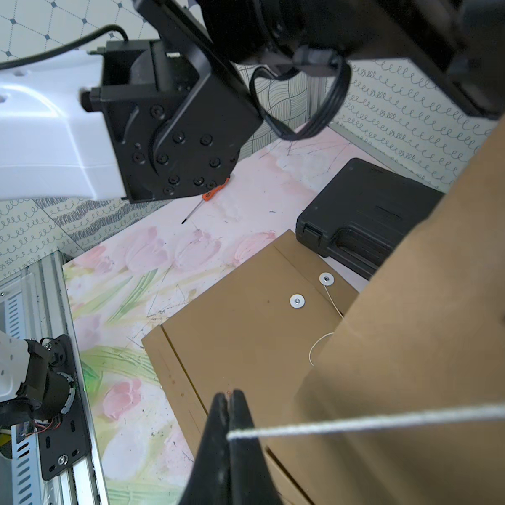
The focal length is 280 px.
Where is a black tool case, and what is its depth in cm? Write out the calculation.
Pixel: (372, 204)
Opposite edges: (326, 257), (400, 175)
Apparent size = √((400 - 326)² + (257 - 175)²) = 110 px
Actual size ≈ 18.9 cm
Depth = focal length × actual size / apparent size = 280 × 18.9 / 110 = 48.1 cm
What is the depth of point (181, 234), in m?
0.612
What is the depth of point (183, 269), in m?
0.562
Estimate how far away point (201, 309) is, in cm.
50.7
